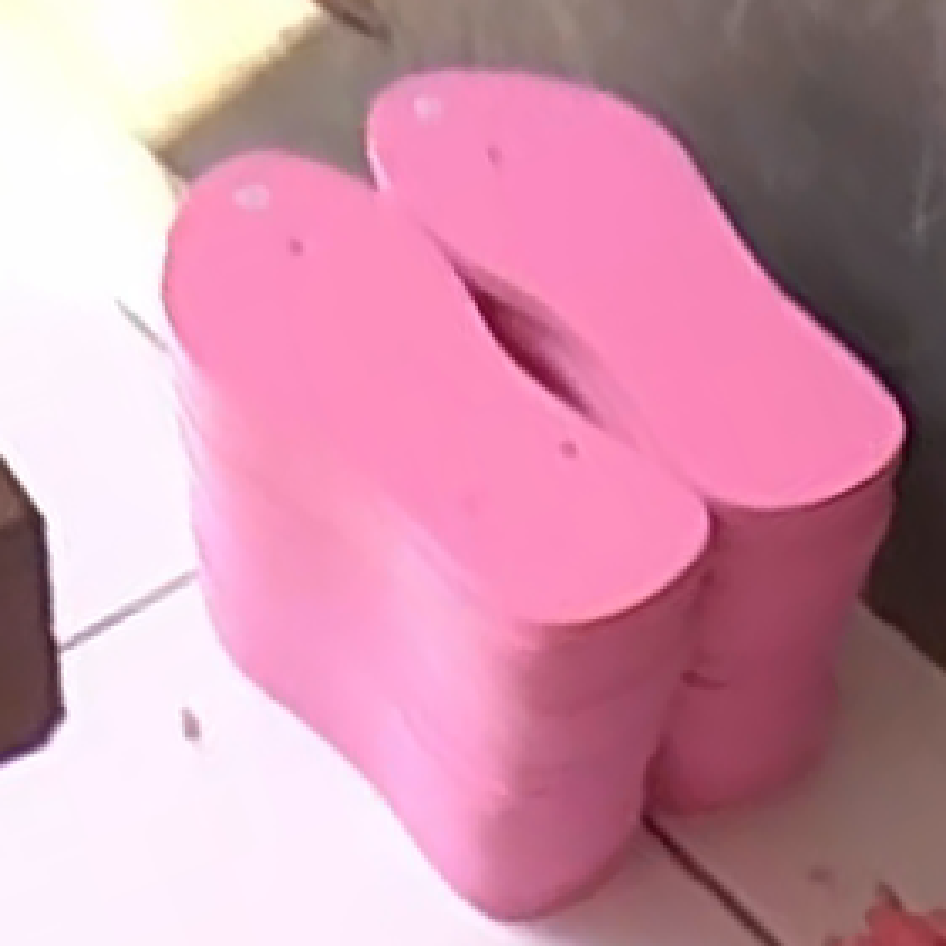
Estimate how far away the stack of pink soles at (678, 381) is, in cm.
90.9
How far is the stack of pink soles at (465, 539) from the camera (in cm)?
85.8
